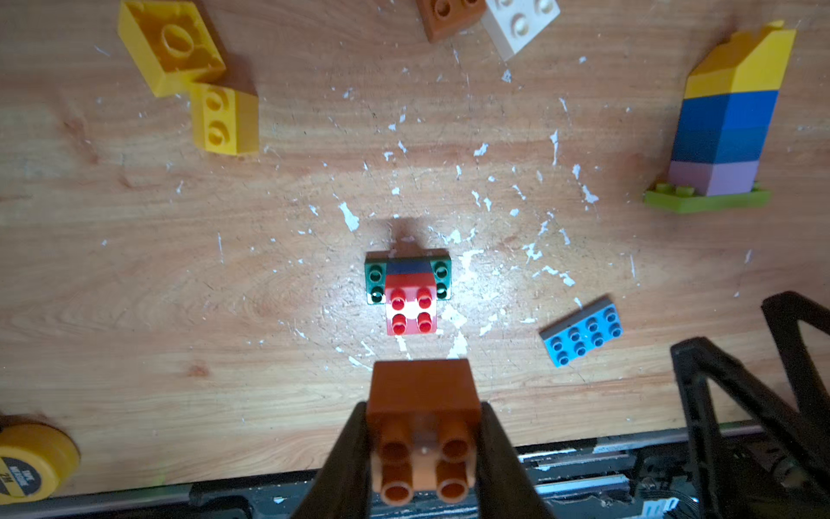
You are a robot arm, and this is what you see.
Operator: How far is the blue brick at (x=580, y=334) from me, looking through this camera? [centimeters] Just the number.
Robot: 24.1
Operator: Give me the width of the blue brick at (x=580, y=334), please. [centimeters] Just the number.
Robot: 3.5
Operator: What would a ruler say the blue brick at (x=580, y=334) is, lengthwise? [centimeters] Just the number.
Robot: 6.4
